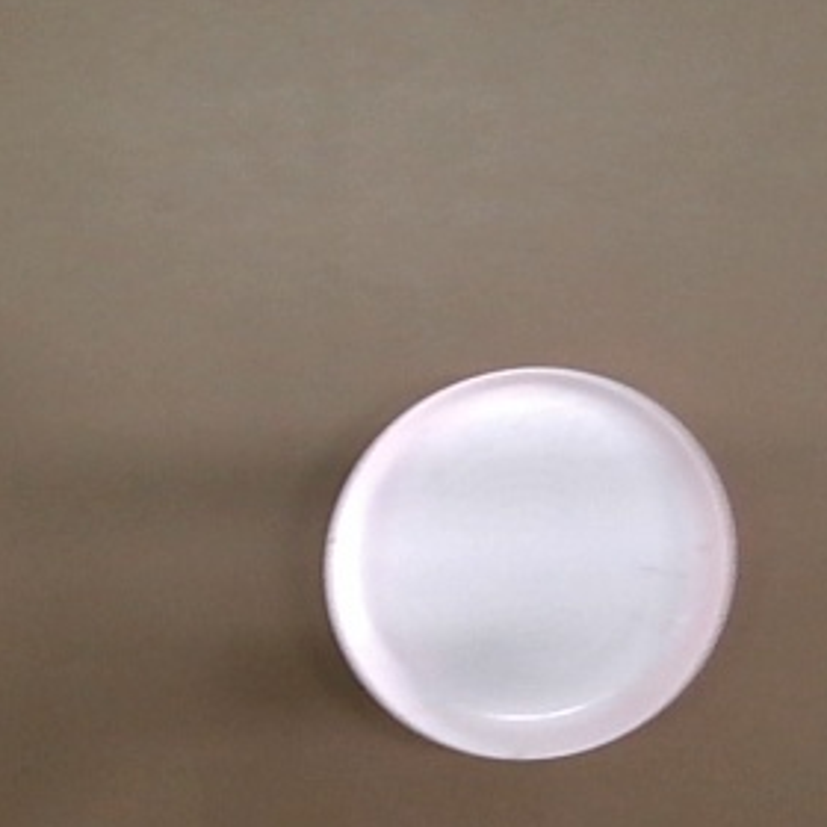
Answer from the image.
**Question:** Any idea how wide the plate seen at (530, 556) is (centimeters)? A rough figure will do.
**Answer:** Approx. 19 cm.

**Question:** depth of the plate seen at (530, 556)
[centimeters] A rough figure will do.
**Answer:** Approx. 54 cm.

